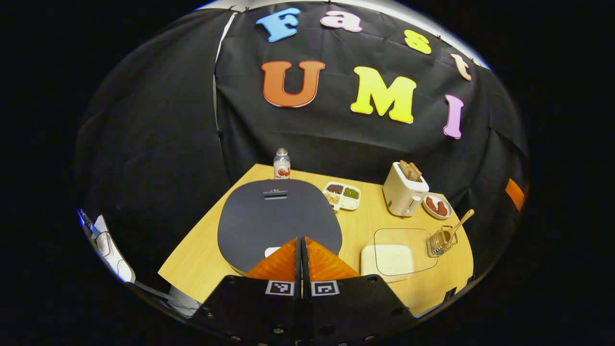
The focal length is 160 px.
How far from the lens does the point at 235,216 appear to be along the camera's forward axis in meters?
0.22

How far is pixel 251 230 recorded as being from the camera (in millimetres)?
203

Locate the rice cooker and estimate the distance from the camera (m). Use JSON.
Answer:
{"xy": [278, 216], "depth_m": 0.237}

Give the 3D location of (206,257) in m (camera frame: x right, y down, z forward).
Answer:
(-0.262, 0.245, 0.282)

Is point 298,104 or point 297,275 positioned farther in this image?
point 298,104

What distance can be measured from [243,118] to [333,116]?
0.46 m

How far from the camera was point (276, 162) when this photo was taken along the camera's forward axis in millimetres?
517

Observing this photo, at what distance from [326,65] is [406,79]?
40.9 centimetres

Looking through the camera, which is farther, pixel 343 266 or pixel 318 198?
pixel 318 198

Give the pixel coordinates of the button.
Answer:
[272, 251]

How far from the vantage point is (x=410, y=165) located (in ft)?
1.70

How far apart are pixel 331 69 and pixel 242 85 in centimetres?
45.8

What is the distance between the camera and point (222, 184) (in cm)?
89.2

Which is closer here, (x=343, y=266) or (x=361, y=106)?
(x=343, y=266)

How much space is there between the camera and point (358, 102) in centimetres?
61.6

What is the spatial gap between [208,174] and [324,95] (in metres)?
0.79

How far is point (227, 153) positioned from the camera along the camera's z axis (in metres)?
0.83

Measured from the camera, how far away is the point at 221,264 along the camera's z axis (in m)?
0.28

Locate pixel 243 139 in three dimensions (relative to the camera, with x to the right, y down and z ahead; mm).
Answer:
(-351, -227, 783)
